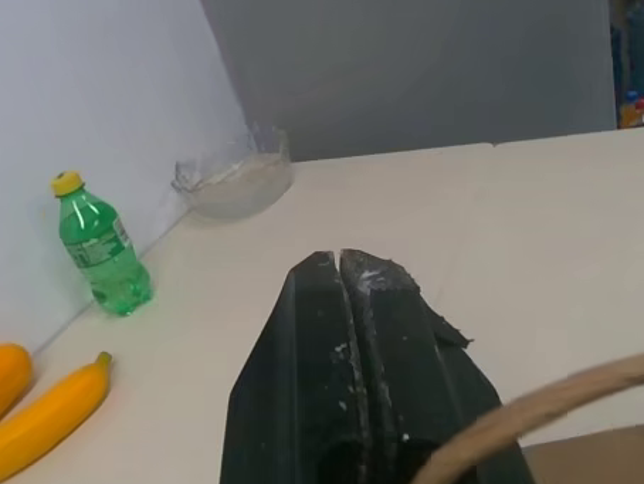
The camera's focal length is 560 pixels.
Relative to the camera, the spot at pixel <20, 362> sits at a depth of 503 millimeters.
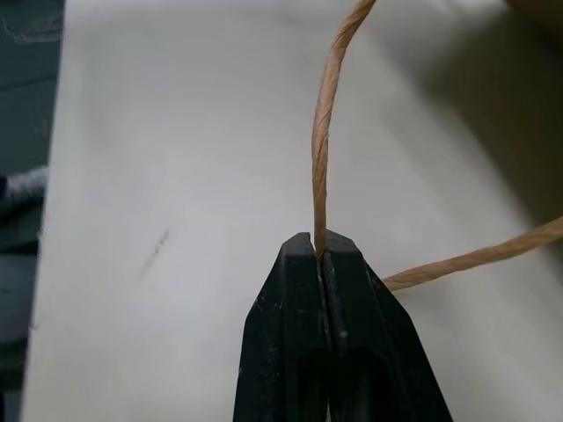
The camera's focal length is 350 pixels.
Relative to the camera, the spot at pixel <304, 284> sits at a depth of 70 millimeters.
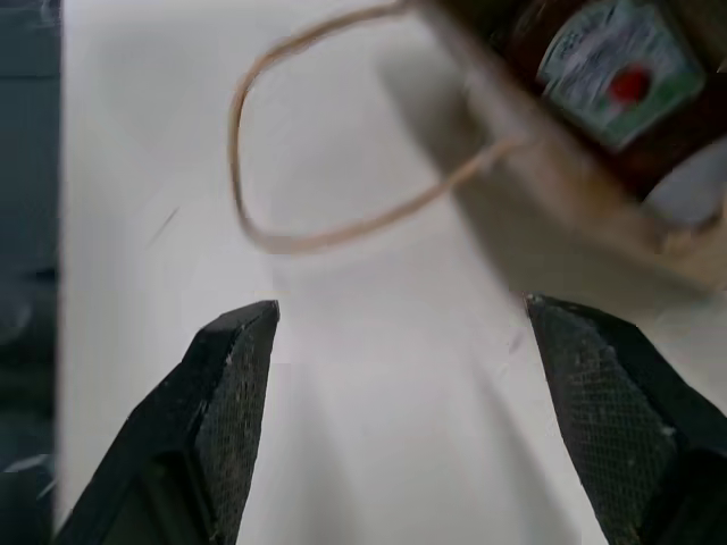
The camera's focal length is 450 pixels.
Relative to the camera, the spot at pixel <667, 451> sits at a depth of 58 millimeters.
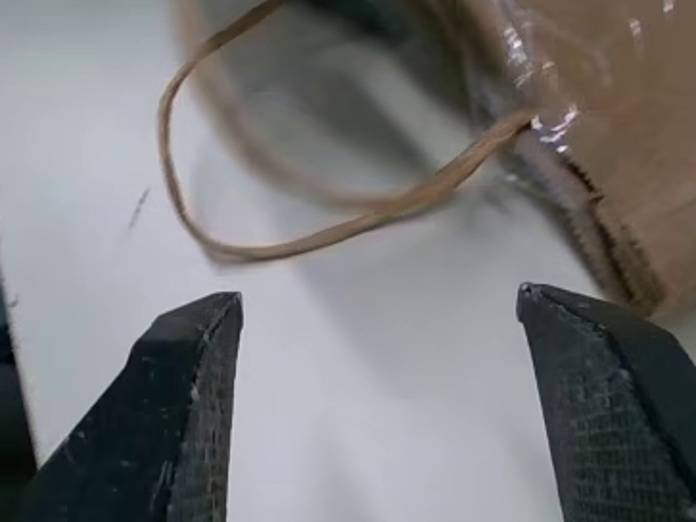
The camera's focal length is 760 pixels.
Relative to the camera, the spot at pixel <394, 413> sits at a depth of 182 millimeters.
